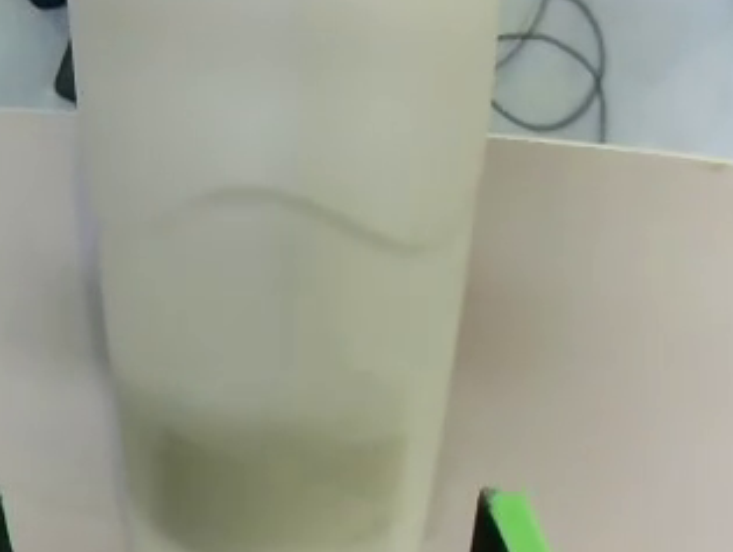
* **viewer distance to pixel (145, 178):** 14 cm
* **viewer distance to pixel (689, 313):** 22 cm
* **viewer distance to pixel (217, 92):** 13 cm
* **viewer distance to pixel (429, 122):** 14 cm
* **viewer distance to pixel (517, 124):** 108 cm
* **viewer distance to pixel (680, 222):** 22 cm
